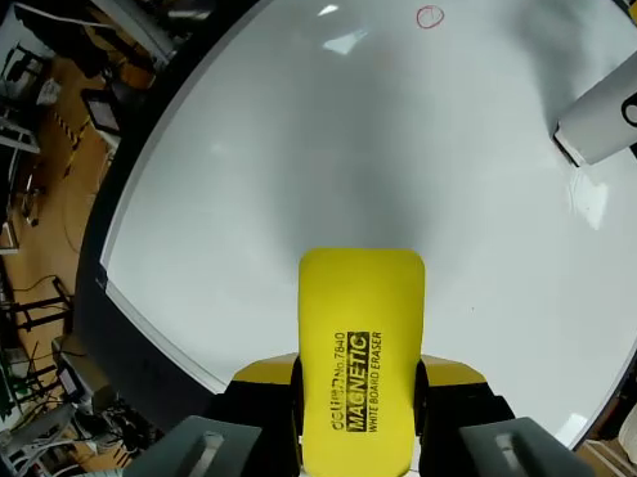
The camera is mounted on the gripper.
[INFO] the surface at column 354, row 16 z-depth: 18.0 cm.
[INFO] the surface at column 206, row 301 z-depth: 19.8 cm.
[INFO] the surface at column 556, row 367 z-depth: 15.5 cm.
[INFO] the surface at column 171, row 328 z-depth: 20.4 cm.
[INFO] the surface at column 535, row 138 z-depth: 15.9 cm.
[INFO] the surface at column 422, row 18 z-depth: 17.1 cm.
